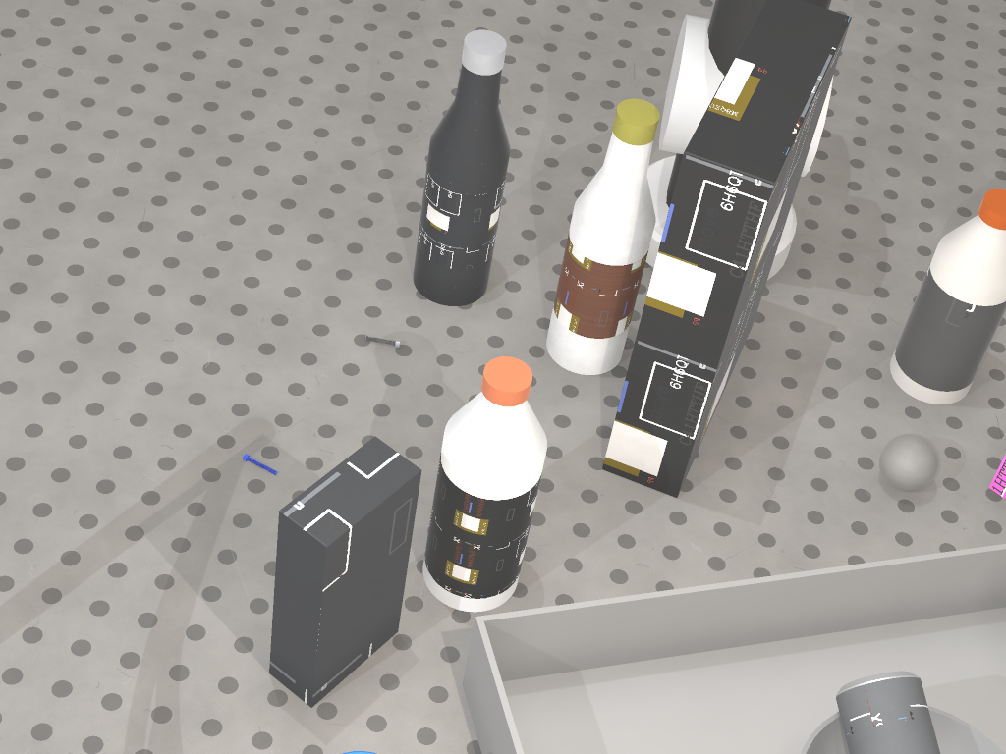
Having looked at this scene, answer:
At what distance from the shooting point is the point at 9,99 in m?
1.519

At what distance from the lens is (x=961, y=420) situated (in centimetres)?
140.1

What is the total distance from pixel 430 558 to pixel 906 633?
334mm

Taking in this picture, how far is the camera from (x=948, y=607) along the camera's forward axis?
4.110 ft

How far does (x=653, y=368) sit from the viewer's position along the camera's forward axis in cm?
123.1

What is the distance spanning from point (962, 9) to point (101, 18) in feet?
2.757

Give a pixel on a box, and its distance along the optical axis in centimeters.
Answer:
[722, 239], 113.5 centimeters

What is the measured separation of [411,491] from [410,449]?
0.747 feet

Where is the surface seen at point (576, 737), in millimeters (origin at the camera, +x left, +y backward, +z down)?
(-47, -1153, 231)

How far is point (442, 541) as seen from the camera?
1178 millimetres

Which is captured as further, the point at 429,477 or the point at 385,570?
the point at 429,477

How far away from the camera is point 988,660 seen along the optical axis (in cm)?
123.9

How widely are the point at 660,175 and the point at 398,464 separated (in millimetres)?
520

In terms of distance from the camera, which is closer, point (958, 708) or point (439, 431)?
point (958, 708)

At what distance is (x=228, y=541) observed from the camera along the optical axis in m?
1.229

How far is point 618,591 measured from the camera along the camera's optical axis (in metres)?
1.243

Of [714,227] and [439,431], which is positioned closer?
[714,227]

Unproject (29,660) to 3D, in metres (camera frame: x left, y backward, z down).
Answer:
(0.300, -1.144, 0.180)
